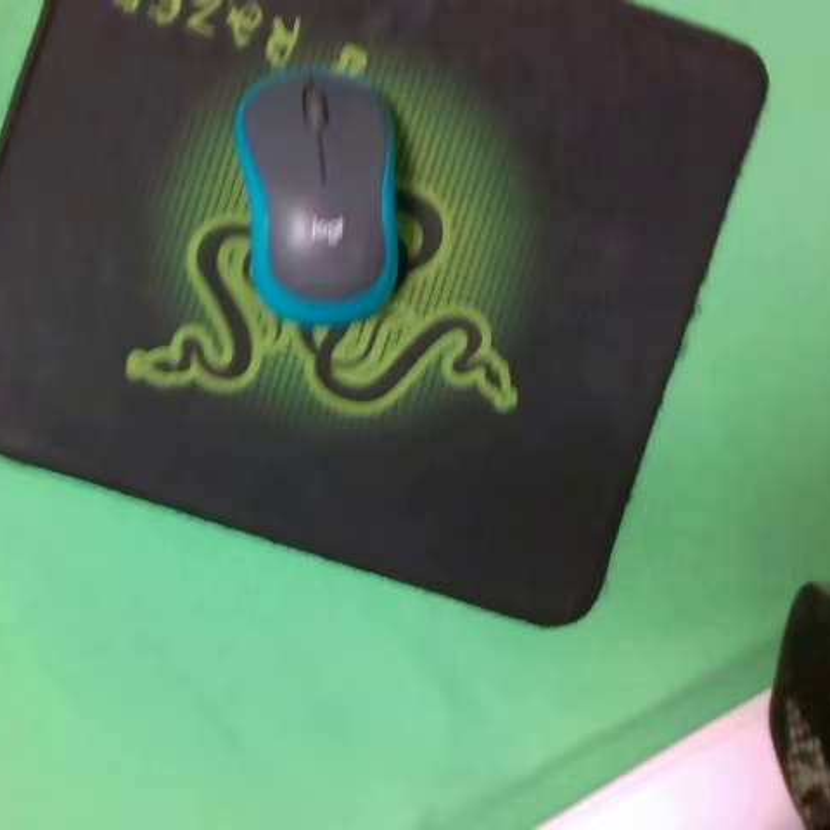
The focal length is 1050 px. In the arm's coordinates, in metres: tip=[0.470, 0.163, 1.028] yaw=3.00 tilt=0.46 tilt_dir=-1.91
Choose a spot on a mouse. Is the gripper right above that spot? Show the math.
Mouse: pixel (312, 130)
Spot straight below the gripper: (232, 530)
Gap right in the image ≈ 0.028 m
Gap up in the image ≈ 0.146 m
Image right, in the arm's axes = (cos(yaw), sin(yaw)) = (cos(3.00), sin(3.00)) = (-0.990, 0.141)
Image up, in the arm's axes = (-sin(yaw), cos(yaw)) = (-0.141, -0.990)
Move = gap right · image right + gap up · image up = 0.028 · (-0.990, 0.141) + 0.146 · (-0.141, -0.990) = (-0.048, -0.141) m
Target = tip + move = (0.470, 0.163) + (-0.048, -0.141) = (0.422, 0.022) m
Length of the move = √((-0.048)² + (-0.141)²) = 0.149 m
Lined up (within 0.02 m)? 0.149 ≥ 0.02, so no
